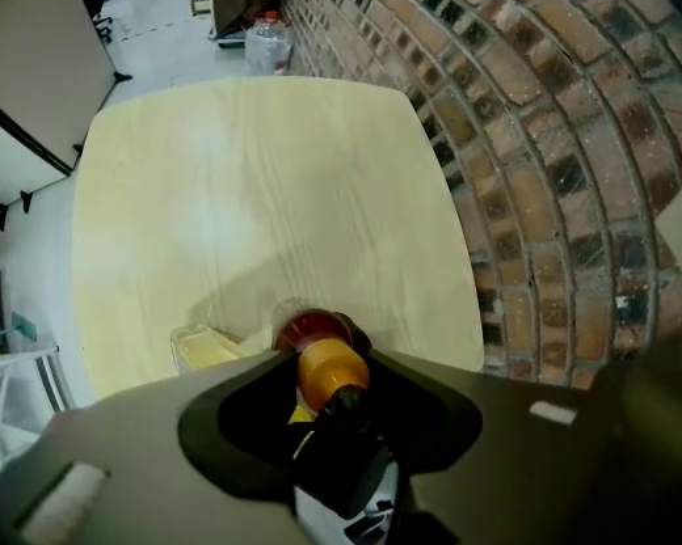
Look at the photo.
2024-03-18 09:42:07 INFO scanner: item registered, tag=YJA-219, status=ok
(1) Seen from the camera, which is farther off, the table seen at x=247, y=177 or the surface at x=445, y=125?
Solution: surface at x=445, y=125
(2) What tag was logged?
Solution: The logged tag was YJA-219.
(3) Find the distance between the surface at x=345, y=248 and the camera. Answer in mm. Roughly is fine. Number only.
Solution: 254
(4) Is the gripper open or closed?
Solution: It looks closed around an orange and dark red object.
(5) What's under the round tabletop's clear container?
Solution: The tabletop isn't round; it's squarish with rounded corners.
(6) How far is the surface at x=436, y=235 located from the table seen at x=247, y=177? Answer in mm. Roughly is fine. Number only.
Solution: 301
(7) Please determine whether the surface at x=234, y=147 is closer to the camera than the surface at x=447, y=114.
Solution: Yes
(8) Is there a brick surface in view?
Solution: Yes, on the right.
